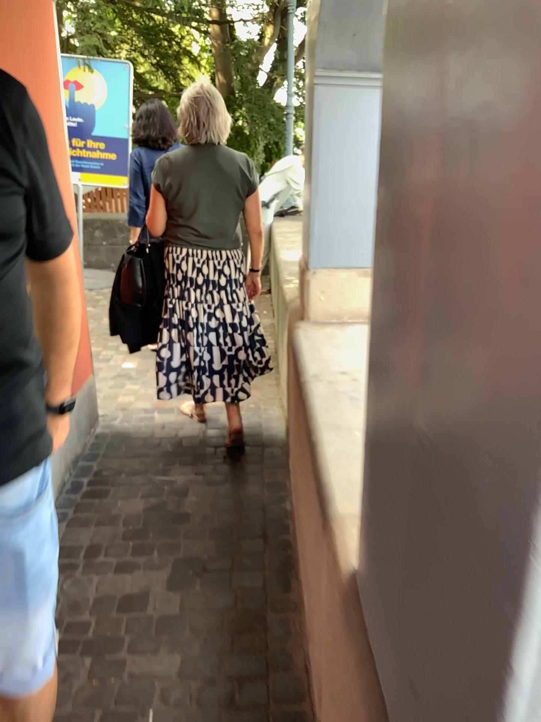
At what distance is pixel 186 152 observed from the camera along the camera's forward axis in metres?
2.60

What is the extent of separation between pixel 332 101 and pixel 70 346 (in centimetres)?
158

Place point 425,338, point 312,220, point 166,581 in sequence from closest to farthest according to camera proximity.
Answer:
point 425,338 → point 166,581 → point 312,220

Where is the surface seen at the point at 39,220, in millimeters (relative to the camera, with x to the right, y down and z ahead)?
(-374, -216, 982)

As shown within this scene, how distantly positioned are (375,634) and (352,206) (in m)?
1.86

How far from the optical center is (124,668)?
172 centimetres

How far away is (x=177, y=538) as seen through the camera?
7.45ft

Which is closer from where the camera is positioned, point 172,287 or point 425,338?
point 425,338

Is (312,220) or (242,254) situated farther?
(242,254)

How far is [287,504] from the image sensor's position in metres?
2.46

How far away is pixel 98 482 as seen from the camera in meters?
2.64

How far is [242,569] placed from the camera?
2113 mm

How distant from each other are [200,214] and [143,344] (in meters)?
0.70

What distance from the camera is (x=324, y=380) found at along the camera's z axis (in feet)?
6.08

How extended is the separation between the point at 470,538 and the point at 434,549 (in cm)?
12

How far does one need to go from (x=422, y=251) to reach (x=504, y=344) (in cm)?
24

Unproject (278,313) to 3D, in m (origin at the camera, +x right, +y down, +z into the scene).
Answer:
(0.06, -0.24, 3.55)

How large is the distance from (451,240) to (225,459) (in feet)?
7.92

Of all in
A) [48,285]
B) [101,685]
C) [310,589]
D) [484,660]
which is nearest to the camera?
[484,660]

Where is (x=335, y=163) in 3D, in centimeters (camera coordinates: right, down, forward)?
(26, -74, 236)

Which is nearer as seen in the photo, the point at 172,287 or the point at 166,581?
the point at 166,581

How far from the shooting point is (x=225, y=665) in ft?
5.66

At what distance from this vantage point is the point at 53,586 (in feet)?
3.60
